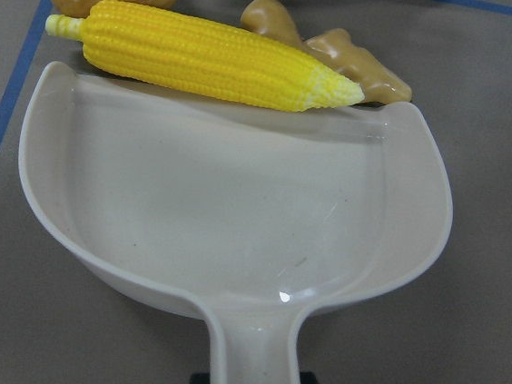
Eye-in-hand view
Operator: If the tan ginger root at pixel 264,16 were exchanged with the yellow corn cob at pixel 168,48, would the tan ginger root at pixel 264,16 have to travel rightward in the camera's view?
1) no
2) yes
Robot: 1)
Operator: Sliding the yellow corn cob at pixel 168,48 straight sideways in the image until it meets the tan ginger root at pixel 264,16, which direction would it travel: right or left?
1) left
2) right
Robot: 2)
